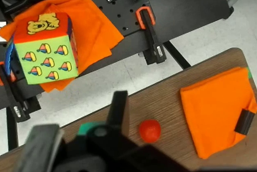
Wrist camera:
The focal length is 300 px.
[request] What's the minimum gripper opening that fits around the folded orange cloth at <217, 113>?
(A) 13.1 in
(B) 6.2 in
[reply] (B) 6.2 in
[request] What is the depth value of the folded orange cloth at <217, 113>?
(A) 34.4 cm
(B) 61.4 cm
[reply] (B) 61.4 cm
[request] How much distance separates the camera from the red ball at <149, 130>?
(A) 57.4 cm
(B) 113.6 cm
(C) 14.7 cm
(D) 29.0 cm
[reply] (A) 57.4 cm
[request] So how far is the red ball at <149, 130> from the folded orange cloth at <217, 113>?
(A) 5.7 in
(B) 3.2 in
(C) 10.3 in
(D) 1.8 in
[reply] (A) 5.7 in
